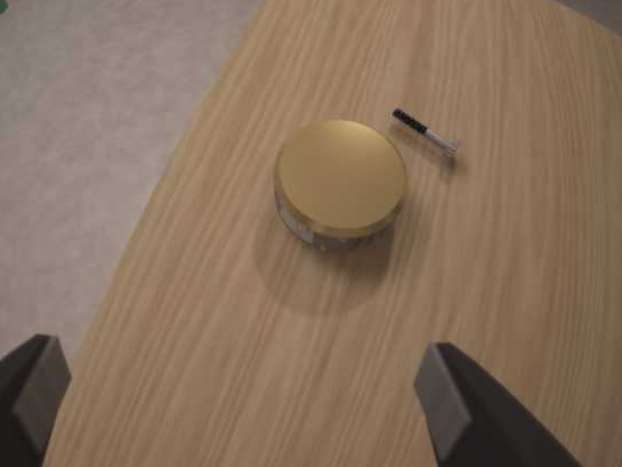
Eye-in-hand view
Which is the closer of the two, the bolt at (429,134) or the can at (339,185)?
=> can
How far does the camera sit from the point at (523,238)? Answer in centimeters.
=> 27.3
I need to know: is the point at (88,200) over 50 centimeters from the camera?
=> Yes
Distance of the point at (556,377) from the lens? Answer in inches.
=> 9.3
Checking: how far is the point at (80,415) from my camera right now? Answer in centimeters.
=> 21.0
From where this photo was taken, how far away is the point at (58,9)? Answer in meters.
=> 1.484
